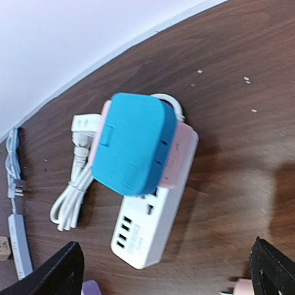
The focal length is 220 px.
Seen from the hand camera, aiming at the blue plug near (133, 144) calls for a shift up.
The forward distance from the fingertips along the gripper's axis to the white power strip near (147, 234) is 3.3 inches.
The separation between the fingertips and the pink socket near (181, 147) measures 4.3 inches.
